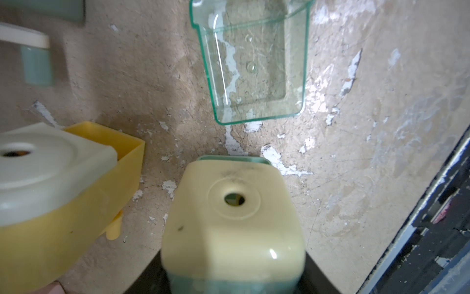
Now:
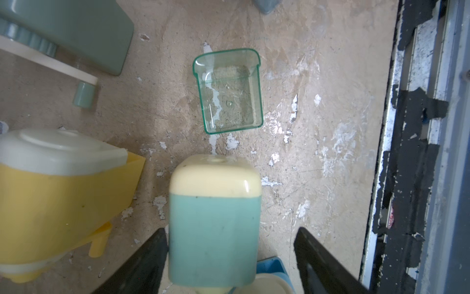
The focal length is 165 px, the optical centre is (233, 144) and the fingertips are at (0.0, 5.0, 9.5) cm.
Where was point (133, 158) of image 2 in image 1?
[127, 149]
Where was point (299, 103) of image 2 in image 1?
[361, 64]
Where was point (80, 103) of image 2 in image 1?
[36, 80]
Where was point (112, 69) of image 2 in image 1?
[68, 16]
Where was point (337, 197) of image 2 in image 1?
[380, 189]
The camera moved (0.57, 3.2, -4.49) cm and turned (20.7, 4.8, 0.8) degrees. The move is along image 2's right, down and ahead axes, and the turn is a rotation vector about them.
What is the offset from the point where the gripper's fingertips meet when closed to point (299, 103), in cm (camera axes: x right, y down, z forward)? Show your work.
In image 1: (361, 64)
Lens distortion: small
Corrected for the turn = (361, 64) rotated by (-20.7, -4.8, -0.8) degrees = (329, 130)
Shift in x = 329 - 299 = 30 px
Pixels from centre = 329 - 233 = 96 px
Depth = (focal length * move right - pixels from centre * move ahead) / shift = (165 * 0.57 - 96 * (-4.49)) / 30 = (94.05 - (-431.04)) / 30 = 525.09 / 30 = 17.5 cm
Right of the camera: about 7.0 cm
Down from the camera: about -4.1 cm
Offset = (right, down, depth) - fingertips = (7.0, -4.1, 17.5) - (0.0, 5.0, 9.5) = (7.0, -9.1, 8.0) cm
Is that point where the fingertips would close? no
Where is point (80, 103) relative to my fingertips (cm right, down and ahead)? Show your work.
In image 1: (36, 80)
Lens distortion: small
Corrected for the turn = (36, 80) rotated by (-20.7, -4.8, -0.8) degrees = (15, 142)
Shift in x = 15 - 80 = -65 px
Pixels from centre = 15 - 233 = -218 px
Depth = (focal length * move right - pixels from centre * move ahead) / shift = (165 * 0.57 - (-218) * (-4.49)) / (-65) = (94.05 - 978.82) / (-65) = -884.77 / (-65) = 13.6 cm
Right of the camera: about -12.6 cm
Down from the camera: about -3.2 cm
Offset = (right, down, depth) - fingertips = (-12.6, -3.2, 13.6) - (0.0, 5.0, 9.5) = (-12.6, -8.2, 4.1) cm
Is that point where the fingertips would close? no
